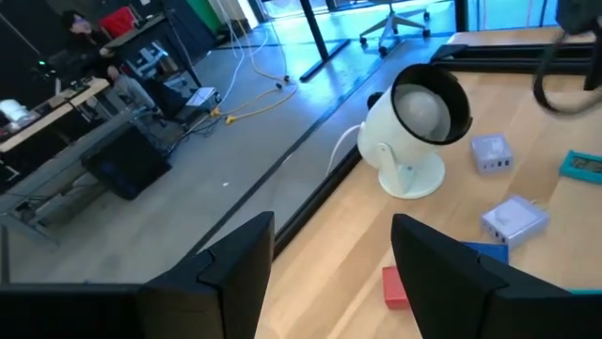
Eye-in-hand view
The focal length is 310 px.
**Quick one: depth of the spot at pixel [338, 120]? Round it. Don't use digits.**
seven feet

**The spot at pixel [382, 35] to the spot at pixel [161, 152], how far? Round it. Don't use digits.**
eight feet

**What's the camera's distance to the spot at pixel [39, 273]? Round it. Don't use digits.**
eight feet

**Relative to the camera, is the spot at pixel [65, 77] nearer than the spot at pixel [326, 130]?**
no

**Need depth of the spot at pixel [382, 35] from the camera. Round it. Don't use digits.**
nine feet

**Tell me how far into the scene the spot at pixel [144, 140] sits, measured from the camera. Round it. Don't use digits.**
eight feet

